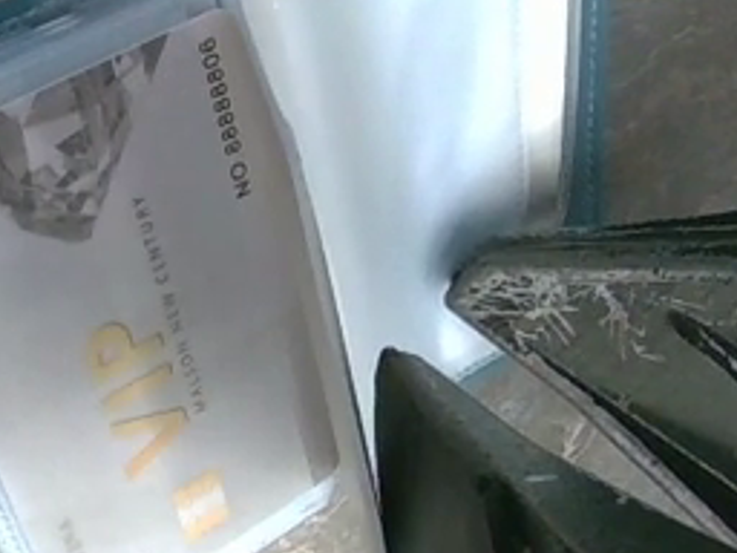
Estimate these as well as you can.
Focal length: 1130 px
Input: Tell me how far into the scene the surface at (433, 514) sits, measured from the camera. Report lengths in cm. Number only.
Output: 12.1
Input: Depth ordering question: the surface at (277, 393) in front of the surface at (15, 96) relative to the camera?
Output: nope
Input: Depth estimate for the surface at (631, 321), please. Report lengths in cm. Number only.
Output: 19.7
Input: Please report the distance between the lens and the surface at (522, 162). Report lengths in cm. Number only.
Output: 21.7
